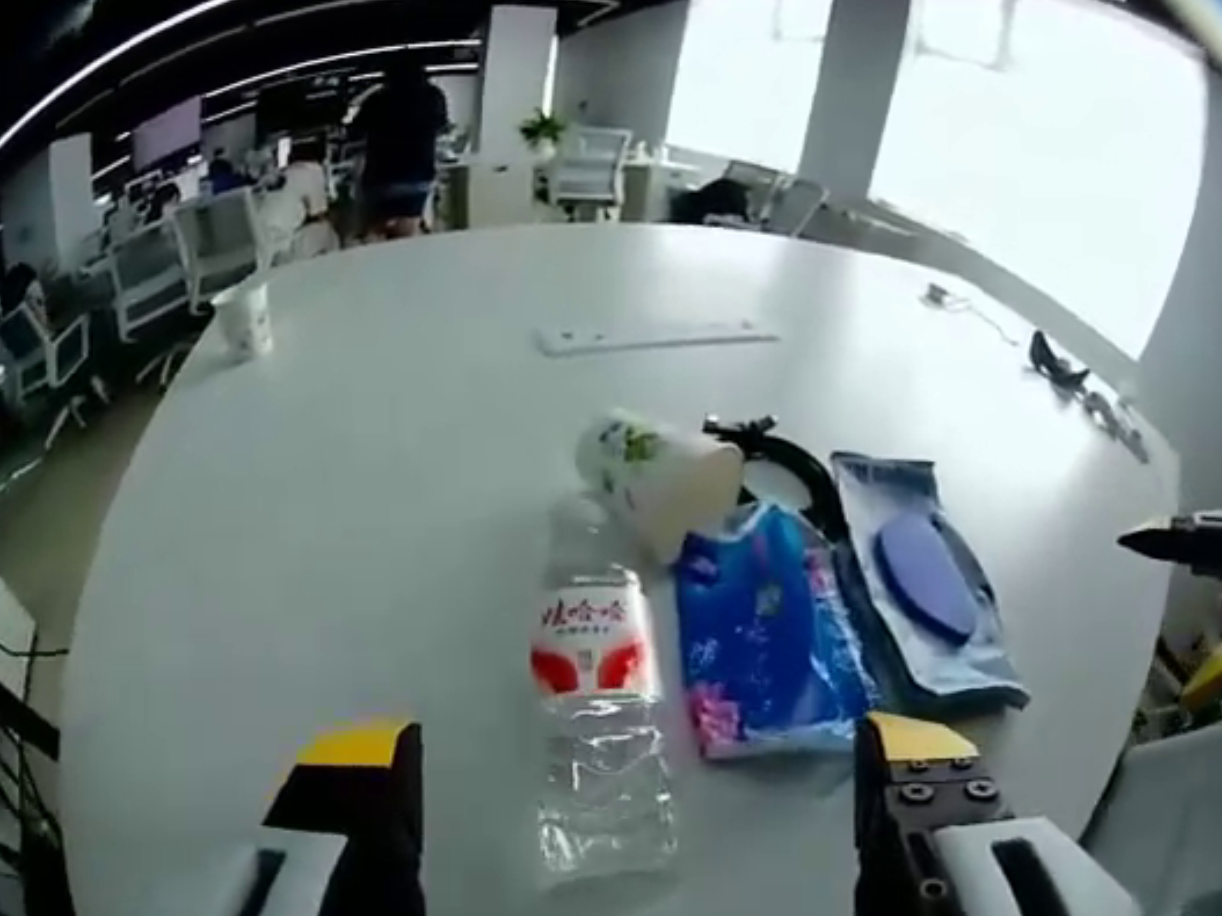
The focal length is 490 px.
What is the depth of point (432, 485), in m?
0.305
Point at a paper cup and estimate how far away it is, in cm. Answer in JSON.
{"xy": [671, 481], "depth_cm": 24.3}
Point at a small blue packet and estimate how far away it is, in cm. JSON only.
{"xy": [777, 678], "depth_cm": 21.2}
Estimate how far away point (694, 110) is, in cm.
298.8
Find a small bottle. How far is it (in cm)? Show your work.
Location: (608, 822)
Edge pixels: (541, 693), (656, 680)
Apparent size = √((656 - 541)² + (693 - 680)²) = 116 px
Actual size ≈ 4.2 cm
Distance = focal length · actual size / apparent size = 490 · 4.2 / 116 = 17.7 cm
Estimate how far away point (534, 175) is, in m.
2.429
